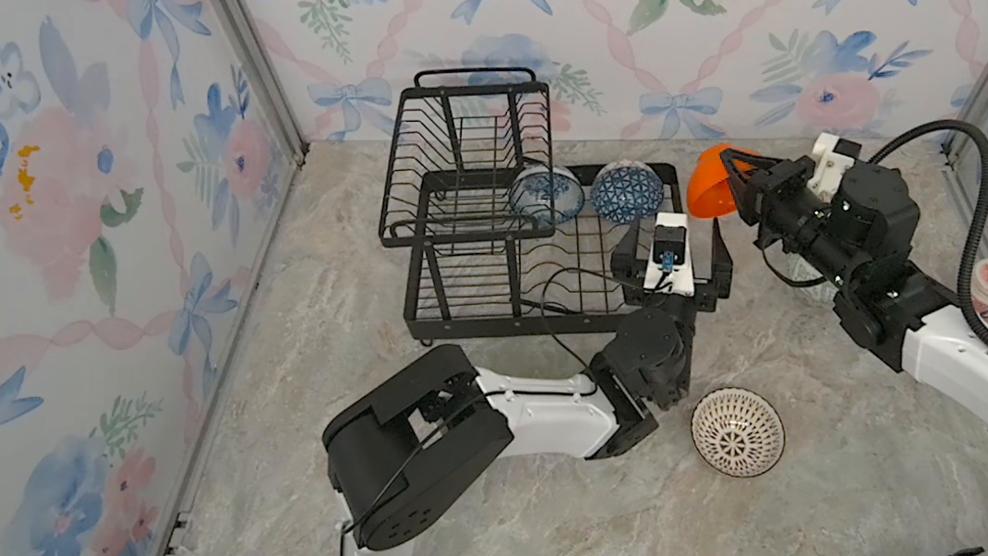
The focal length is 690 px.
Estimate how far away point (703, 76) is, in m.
1.150
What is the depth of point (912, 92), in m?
1.173
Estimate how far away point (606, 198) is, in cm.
111.5
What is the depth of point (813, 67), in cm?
113.5
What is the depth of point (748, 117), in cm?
121.7
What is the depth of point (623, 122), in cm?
123.0
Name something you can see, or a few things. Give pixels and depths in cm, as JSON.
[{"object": "blue floral bowl", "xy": [545, 196], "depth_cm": 111.5}]
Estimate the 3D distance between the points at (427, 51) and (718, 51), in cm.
47.1
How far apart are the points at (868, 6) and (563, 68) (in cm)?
48.0
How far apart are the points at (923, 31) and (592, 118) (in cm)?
54.8
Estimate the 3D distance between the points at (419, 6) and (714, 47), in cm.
46.5
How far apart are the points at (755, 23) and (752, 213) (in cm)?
47.4
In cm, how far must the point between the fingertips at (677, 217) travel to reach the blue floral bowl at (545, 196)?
36.8
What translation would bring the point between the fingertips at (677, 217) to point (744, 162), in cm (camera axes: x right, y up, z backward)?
7.0, 6.1, 3.2
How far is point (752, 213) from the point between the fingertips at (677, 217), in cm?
10.2
